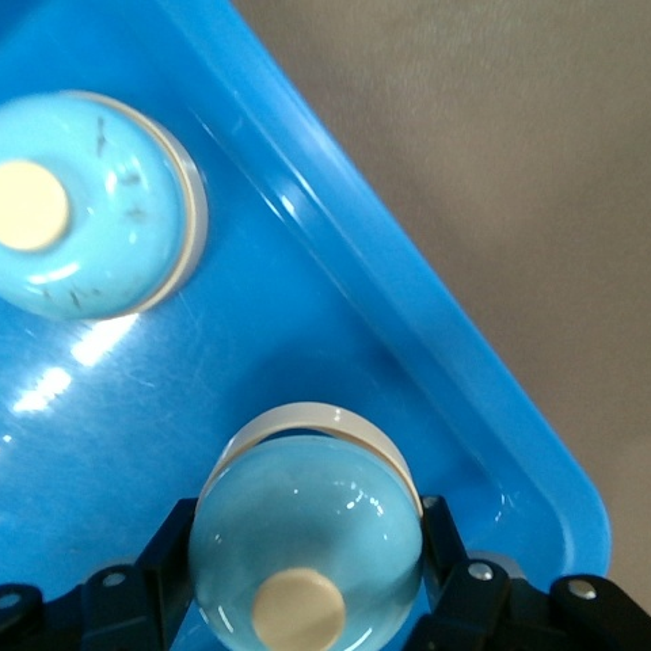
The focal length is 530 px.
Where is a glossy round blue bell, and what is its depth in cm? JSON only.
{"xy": [77, 197], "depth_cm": 12.3}
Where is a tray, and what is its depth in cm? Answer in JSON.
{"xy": [60, 437], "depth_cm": 17.7}
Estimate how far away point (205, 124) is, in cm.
15.6
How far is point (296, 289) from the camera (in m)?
0.167
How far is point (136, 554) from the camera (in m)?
0.186
